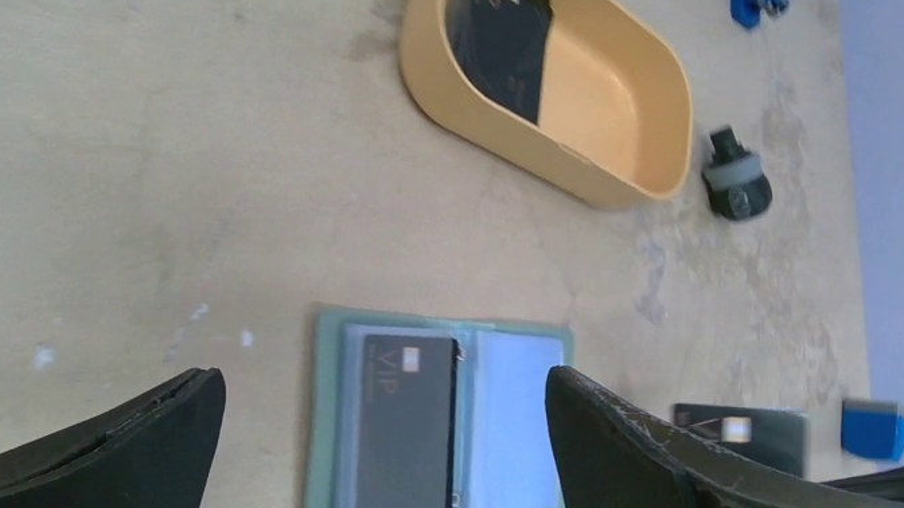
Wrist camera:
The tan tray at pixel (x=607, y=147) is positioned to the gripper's right.
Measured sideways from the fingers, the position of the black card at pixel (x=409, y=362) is 0.7 cm right.
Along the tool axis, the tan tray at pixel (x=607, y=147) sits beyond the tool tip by 22.8 cm.
